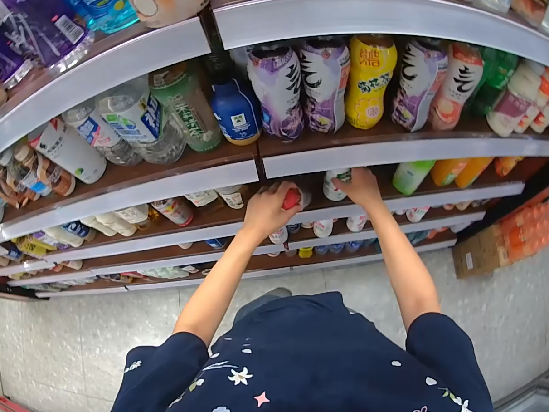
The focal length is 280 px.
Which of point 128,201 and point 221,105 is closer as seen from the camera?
point 221,105

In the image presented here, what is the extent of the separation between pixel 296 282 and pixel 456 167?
111.2 centimetres

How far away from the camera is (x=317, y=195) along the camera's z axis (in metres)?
0.731

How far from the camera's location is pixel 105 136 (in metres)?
0.378

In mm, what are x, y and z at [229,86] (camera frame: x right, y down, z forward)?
(-56, -163, 350)

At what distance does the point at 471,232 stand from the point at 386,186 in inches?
36.20

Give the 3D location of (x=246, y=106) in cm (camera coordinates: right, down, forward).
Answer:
(-3.6, -14.3, 37.8)

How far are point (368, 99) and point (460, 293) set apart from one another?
157.2cm

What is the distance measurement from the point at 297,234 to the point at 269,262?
0.352 metres

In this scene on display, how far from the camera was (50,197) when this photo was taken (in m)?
0.502

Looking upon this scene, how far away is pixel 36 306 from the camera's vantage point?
1773 mm

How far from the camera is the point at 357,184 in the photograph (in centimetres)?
55.9

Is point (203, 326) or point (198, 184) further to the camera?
point (198, 184)

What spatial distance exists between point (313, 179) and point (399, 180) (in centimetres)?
23.4

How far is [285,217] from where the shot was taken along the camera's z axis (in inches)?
21.88

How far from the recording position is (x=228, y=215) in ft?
2.634

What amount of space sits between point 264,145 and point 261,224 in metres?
0.144

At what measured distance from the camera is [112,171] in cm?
48.6

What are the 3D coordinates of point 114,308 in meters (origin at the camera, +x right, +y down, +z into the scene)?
(-1.126, 0.711, 1.634)

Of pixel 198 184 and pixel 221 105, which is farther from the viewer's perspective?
pixel 198 184

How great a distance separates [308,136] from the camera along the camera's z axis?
44.4 cm
